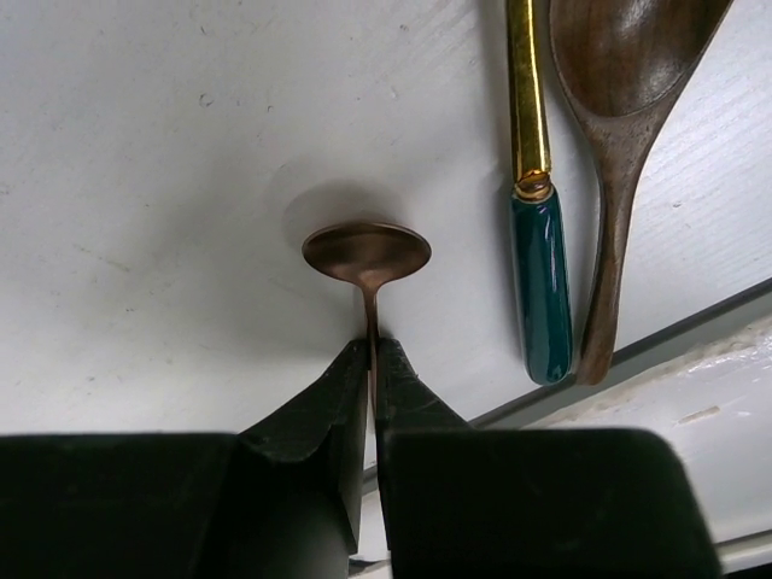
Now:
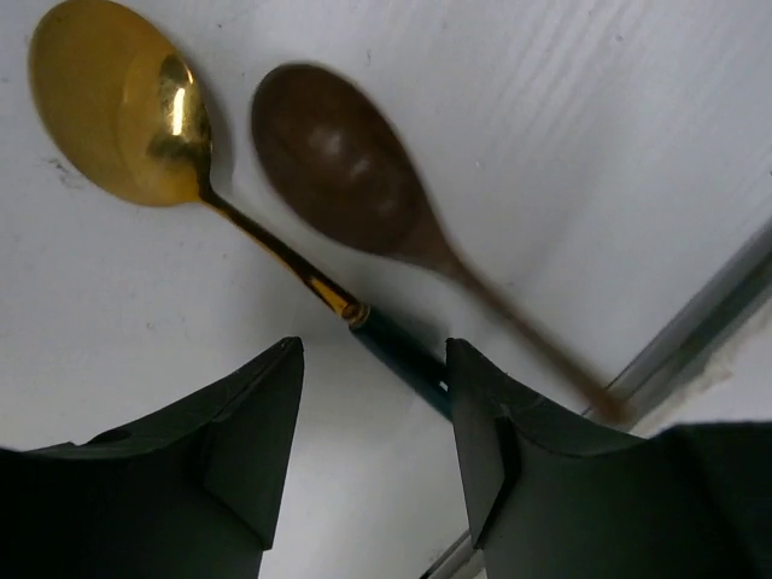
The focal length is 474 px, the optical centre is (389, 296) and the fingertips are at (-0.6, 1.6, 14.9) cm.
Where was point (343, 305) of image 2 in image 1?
[529, 171]
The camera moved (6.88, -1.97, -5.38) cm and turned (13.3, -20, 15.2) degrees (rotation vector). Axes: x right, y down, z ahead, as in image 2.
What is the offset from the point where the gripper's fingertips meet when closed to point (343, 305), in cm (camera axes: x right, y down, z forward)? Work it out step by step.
Same point in image 1: (529, 171)
Lens distortion: small
Without the rotation = (529, 171) rotated by (-13.3, 20, -15.2) degrees = (694, 213)
Disparity in x = 694 − 343 = 351 px
Pixels from centre = 694 − 389 = 305 px
Depth = (focal length × move right − pixels from centre × move ahead) / disparity = (474 × 6.88 − 305 × (-5.38)) / 351 = (3261.12 − (-1640.9)) / 351 = 4902.02 / 351 = 14.0 cm
Right of the camera = (x − centre x) × depth / focal length = (343 − 389) × 14.0 / 474 = -1.4 cm
Down from the camera = (y − centre y) × depth / focal length = (305 − 296) × 14.0 / 474 = 0.3 cm
From the fingertips = (right, down, depth) − fingertips = (-1.4, 0.3, 14.0) − (-0.6, 1.6, 14.9) = (-0.8, -1.3, -0.9) cm
Is that point where the fingertips would close? maybe
